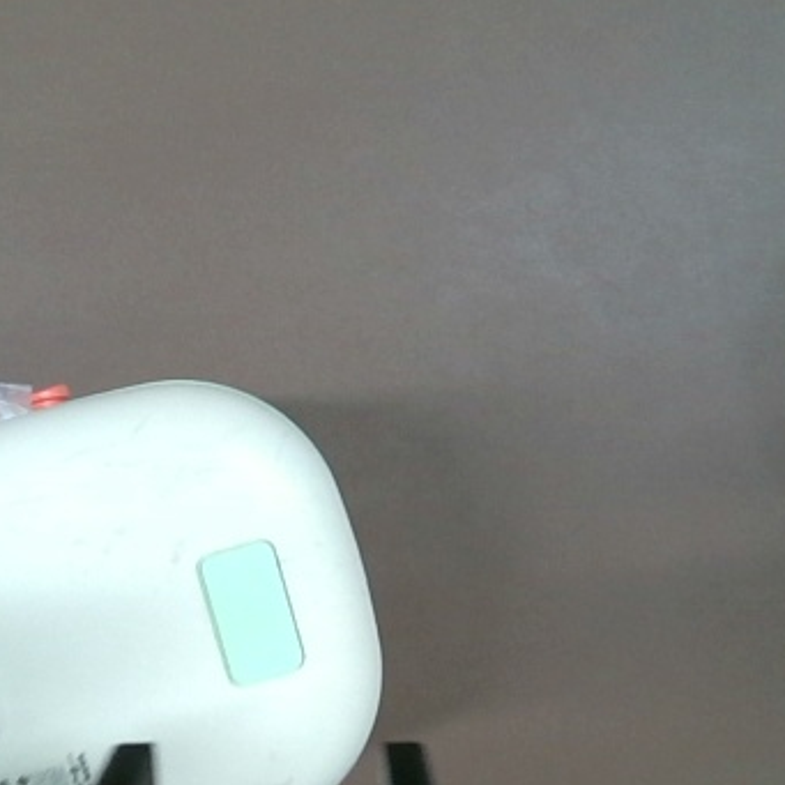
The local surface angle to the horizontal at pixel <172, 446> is 16 deg.
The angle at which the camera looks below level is 82 deg.
